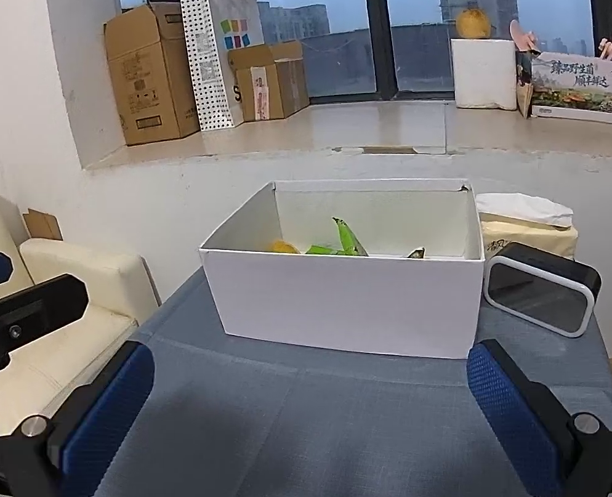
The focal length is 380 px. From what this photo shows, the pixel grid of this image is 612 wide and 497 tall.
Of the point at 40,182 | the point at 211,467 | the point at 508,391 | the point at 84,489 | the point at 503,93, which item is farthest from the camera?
the point at 40,182

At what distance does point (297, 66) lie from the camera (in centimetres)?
101.9

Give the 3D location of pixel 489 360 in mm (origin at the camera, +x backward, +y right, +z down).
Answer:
(-98, 54, 33)

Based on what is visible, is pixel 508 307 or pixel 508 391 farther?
pixel 508 307

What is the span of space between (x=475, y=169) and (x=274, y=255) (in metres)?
0.390

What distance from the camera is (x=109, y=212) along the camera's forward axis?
0.928m

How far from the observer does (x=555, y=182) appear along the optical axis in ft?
1.696

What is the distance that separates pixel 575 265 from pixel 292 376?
33.1cm

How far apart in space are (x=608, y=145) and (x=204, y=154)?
2.667ft

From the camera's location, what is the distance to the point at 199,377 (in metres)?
0.384

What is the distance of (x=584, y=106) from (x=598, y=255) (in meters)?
0.385

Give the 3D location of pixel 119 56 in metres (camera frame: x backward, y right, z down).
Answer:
(-0.875, -0.528, -0.537)

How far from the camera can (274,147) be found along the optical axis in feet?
2.325

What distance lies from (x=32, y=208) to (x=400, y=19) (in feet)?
4.526

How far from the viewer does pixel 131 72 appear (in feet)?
2.927

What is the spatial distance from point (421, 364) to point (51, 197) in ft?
3.839

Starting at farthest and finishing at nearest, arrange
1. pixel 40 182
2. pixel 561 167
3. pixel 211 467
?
1. pixel 40 182
2. pixel 561 167
3. pixel 211 467

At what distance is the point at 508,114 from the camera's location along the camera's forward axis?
29.79 inches

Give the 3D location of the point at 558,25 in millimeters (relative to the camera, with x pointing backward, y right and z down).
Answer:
(-786, 747, -649)

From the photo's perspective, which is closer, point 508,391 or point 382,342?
point 508,391

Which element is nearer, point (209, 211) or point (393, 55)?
point (209, 211)

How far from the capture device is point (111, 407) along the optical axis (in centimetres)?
8.1

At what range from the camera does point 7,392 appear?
0.673 metres
